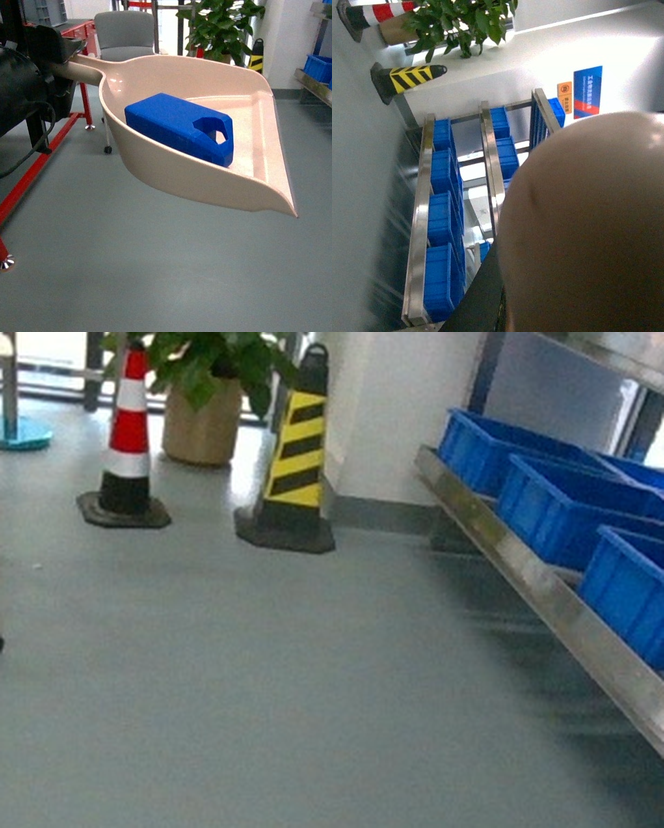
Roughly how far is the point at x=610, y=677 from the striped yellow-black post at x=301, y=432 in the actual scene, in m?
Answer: 1.43 meters
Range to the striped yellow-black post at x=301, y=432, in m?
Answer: 2.90 meters
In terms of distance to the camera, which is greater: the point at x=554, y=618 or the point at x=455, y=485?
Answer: the point at x=455, y=485
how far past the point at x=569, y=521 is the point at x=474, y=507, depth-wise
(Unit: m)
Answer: 0.43 meters
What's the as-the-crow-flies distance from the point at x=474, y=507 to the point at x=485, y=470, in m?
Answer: 0.11 meters
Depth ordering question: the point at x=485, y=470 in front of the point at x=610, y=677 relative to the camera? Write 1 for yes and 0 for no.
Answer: 0
